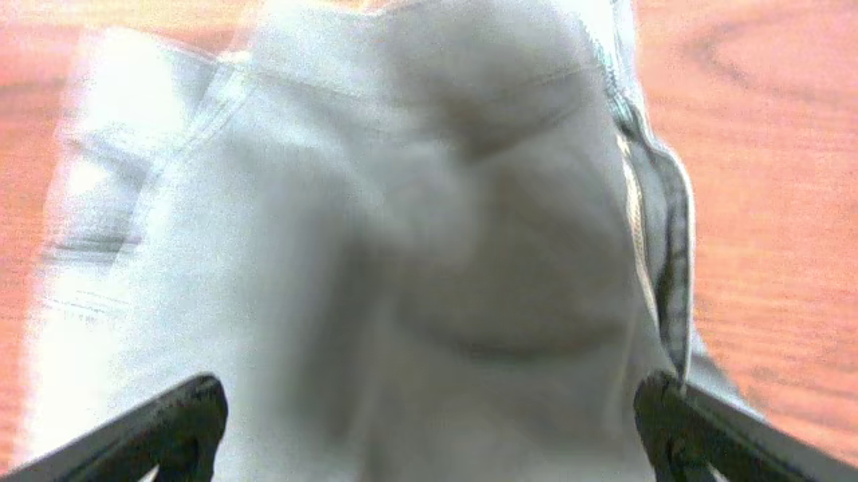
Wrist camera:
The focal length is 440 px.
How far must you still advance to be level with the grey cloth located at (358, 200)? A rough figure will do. About 14 centimetres.
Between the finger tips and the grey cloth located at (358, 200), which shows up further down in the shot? The finger tips.
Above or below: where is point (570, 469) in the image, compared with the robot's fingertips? Below.
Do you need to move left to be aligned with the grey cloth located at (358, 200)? Yes.
